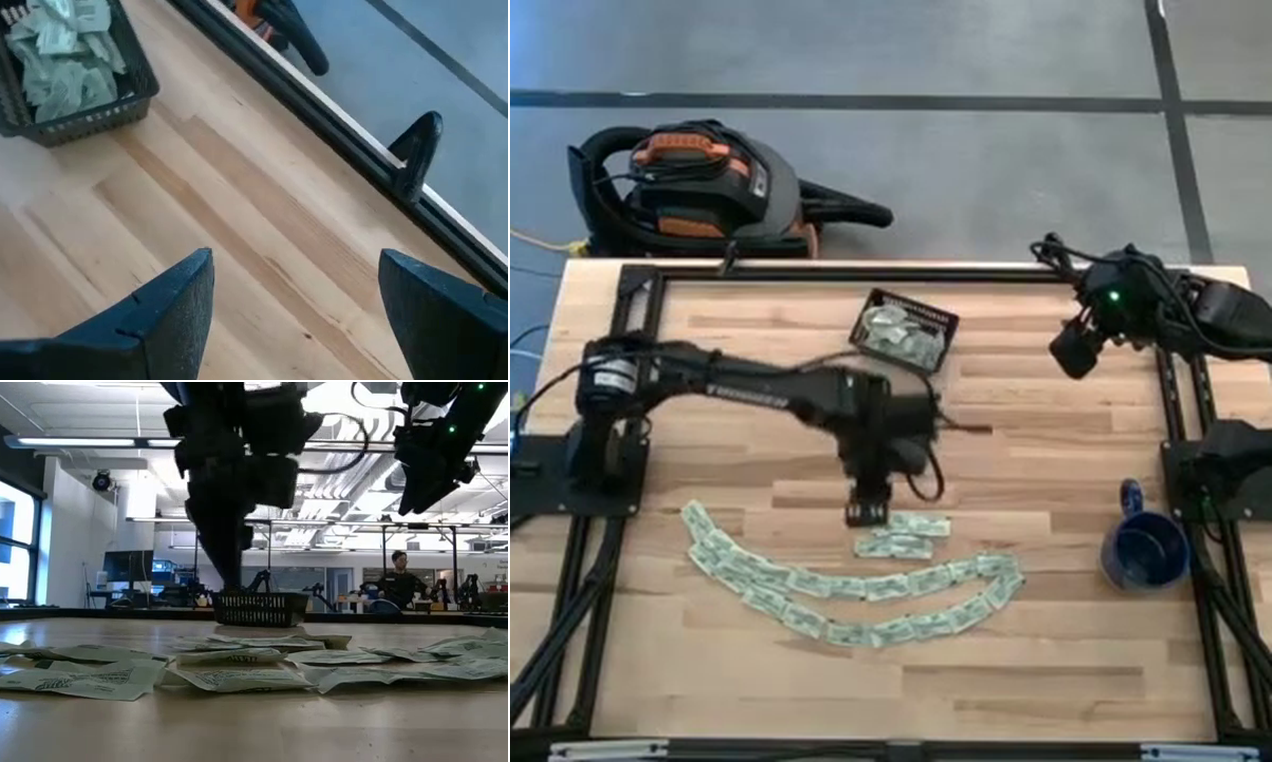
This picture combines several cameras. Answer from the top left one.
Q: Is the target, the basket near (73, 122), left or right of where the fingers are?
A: Hmm, left.
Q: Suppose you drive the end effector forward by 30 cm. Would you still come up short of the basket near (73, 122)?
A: No.
